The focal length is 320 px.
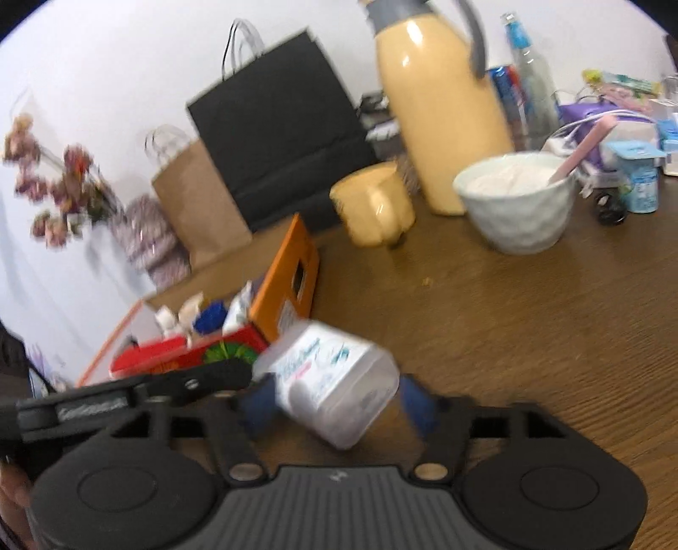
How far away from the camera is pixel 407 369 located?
214mm

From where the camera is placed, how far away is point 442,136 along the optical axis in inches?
12.05

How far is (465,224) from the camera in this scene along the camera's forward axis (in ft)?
1.098

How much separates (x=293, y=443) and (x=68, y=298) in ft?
4.071

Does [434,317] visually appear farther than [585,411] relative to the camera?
Yes

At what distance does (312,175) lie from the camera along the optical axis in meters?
0.473

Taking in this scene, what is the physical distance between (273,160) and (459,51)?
0.331 metres

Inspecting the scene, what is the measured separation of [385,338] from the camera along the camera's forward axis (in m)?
0.248

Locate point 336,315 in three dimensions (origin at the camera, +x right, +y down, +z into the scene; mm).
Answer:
(-4, 10, 307)

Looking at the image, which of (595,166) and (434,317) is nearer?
(434,317)

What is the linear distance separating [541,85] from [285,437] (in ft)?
2.092

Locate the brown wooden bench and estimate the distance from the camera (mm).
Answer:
(529,321), 192 mm

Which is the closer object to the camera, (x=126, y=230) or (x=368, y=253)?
(x=368, y=253)

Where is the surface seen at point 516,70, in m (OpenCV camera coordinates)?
(0.313, -0.418, 0.377)

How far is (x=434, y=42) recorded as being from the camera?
0.241 meters

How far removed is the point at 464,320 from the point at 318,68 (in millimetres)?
408

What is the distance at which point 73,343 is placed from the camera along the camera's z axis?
41.81 inches

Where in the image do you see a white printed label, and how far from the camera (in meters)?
(321, 363), 0.152 meters

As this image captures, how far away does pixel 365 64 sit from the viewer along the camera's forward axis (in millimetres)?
441
